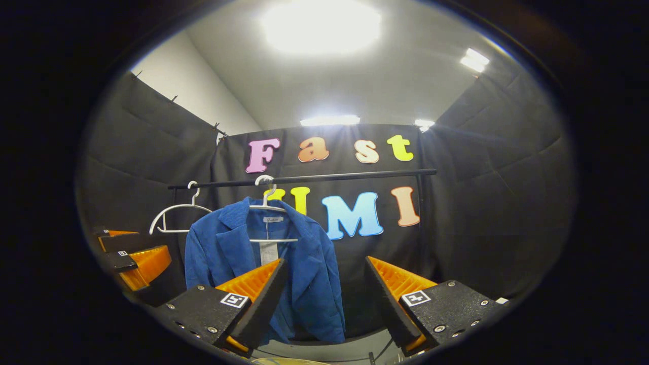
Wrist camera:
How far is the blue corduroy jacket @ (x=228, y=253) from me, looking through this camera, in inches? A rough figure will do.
11

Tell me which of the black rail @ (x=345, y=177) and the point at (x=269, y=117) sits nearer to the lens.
black rail @ (x=345, y=177)

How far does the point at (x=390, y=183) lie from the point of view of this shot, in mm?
1001

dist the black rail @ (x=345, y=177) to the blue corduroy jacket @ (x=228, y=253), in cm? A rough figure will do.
34

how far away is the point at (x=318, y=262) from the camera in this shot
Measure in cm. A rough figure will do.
36

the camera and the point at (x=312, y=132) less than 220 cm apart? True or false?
true

